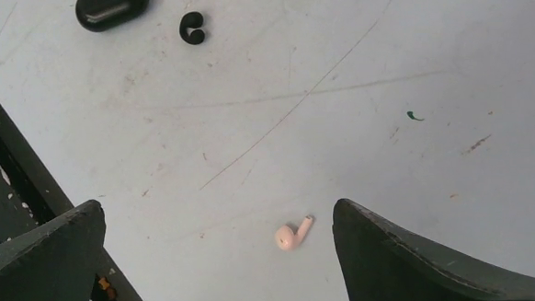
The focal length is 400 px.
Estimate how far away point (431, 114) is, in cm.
28.8
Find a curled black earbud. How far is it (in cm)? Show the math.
Position in the image: (191, 22)
Edge pixels: (190, 12), (193, 44)
Size in the image = √((193 - 190)² + (44 - 12)²) = 32 px
Actual size ≈ 2.6 cm
Depth = focal length × actual size / size in the image = 400 × 2.6 / 32 = 32.5 cm
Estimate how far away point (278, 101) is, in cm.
31.3
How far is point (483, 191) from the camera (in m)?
0.275
